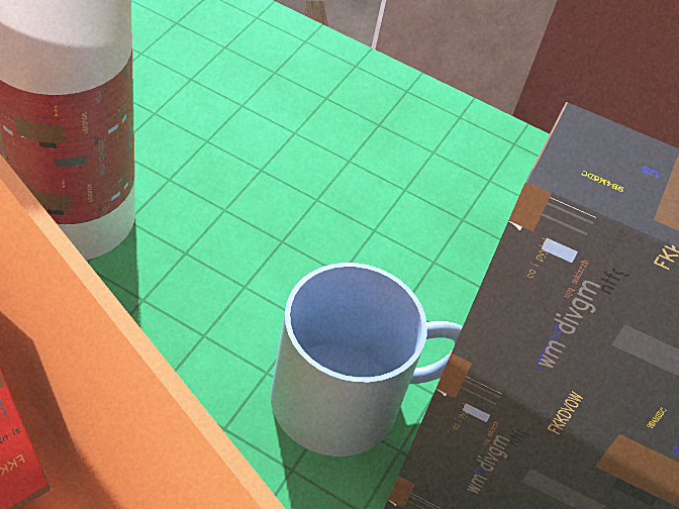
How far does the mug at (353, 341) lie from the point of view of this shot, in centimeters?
The camera sees the mug at (353, 341) at a depth of 66.8cm.
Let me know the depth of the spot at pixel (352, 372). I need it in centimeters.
The image puts the spot at pixel (352, 372) at a depth of 66.2cm.
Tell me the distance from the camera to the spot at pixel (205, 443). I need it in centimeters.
The spot at pixel (205, 443) has a depth from the camera of 38.3cm.
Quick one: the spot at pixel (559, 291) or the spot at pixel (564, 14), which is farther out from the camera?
Comparing how far the spot at pixel (564, 14) and the spot at pixel (559, 291) are from the camera, the farther is the spot at pixel (564, 14).
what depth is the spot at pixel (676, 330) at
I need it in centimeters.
Along the camera's viewing axis, the spot at pixel (676, 330) is 39.7cm out.
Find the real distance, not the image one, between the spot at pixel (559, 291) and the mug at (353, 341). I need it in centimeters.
The direct distance between the spot at pixel (559, 291) and the mug at (353, 341) works out to 27.3cm.
